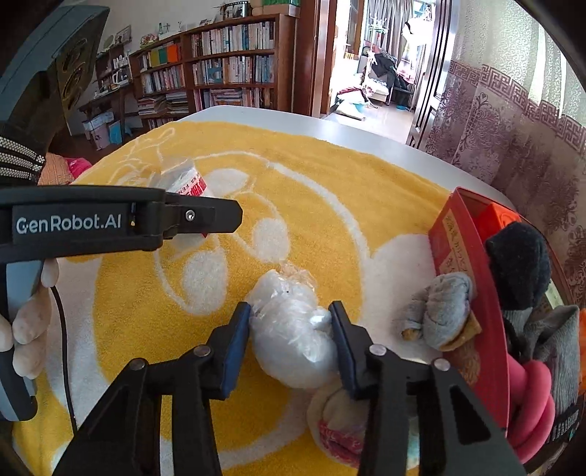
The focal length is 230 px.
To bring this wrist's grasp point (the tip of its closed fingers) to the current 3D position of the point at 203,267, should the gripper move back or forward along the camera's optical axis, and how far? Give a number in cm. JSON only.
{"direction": "forward", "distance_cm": 2.8}

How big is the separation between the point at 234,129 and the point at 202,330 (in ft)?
1.108

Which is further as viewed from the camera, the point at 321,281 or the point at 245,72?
the point at 245,72

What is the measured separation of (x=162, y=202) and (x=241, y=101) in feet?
5.577

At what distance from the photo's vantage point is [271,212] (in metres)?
0.200

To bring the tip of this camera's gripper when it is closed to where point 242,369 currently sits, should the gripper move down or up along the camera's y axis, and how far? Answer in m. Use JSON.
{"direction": "down", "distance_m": 0.031}

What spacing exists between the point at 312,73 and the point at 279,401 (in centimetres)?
167.1

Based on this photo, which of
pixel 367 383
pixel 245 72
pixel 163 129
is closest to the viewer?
pixel 367 383

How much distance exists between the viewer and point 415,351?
12.1 cm

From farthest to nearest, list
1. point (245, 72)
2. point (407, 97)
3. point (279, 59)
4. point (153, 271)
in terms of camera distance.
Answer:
point (407, 97) > point (245, 72) > point (279, 59) > point (153, 271)

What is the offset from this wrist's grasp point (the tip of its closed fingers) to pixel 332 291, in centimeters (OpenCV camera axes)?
(2.9, -0.8, 2.2)

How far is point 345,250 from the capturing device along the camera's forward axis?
176 millimetres

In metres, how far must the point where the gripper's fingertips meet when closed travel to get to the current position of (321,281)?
0.038

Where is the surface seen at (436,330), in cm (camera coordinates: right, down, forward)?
(8.5, 4.6, 10.3)

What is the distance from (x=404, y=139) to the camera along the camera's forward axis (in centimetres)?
221.6

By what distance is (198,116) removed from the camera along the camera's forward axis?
0.428 metres

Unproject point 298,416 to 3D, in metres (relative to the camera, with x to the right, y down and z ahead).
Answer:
(0.005, 0.090, 0.097)

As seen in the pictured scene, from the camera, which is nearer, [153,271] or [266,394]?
[266,394]

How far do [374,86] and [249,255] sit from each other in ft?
13.957

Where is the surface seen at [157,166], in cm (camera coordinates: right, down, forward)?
(-18.2, -11.5, 25.7)

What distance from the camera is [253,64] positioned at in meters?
1.110

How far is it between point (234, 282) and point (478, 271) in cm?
16.6

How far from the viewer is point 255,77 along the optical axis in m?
1.175

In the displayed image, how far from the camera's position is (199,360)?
6.9 cm

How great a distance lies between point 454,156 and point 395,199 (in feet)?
1.075

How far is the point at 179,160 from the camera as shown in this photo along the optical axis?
26.5 centimetres

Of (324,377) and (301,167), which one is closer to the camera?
(324,377)
